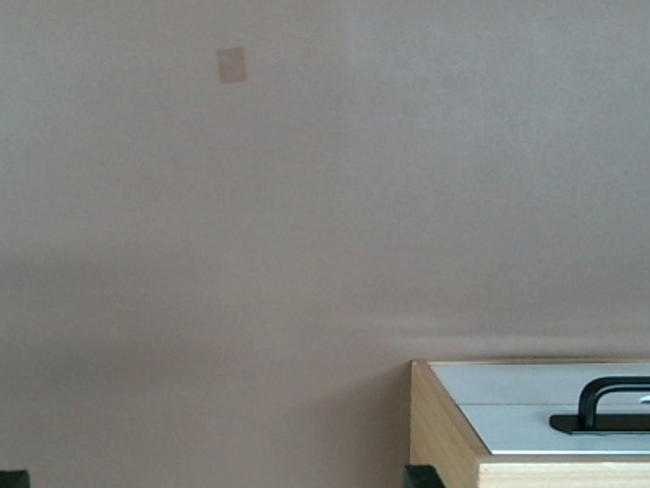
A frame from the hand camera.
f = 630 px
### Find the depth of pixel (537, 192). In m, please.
0.581

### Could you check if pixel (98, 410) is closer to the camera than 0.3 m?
no

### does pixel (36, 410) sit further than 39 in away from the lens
no

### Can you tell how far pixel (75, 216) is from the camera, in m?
0.550

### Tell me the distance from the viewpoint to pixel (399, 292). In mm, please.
584

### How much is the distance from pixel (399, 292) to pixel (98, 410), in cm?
30.5

